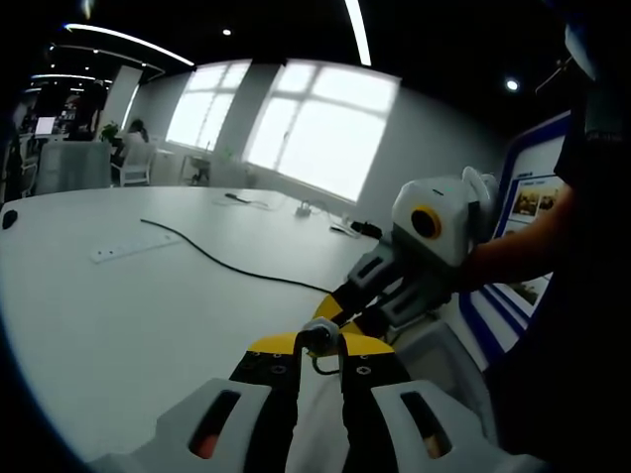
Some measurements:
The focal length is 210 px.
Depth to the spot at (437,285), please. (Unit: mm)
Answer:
From the viewpoint of this photo, the spot at (437,285) is 149 millimeters away.
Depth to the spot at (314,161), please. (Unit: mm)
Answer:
From the viewpoint of this photo, the spot at (314,161) is 2567 millimeters away.
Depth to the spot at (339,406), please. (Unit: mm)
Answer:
From the viewpoint of this photo, the spot at (339,406) is 242 millimeters away.
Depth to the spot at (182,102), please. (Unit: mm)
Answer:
From the viewpoint of this photo, the spot at (182,102) is 3367 millimeters away.
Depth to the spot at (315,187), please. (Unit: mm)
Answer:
From the viewpoint of this photo, the spot at (315,187) is 2565 millimeters away.
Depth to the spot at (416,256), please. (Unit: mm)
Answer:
From the viewpoint of this photo, the spot at (416,256) is 172 millimeters away.
